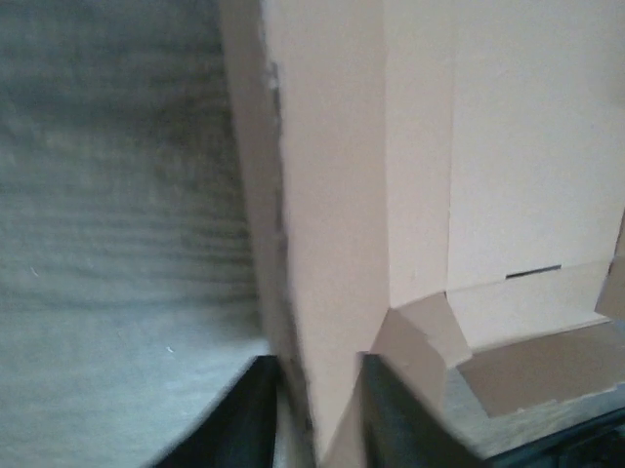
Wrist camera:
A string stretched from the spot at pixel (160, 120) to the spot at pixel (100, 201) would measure 2.2 inches.
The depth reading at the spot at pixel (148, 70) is 8.3 inches.
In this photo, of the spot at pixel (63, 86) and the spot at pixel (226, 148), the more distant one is the spot at pixel (226, 148).
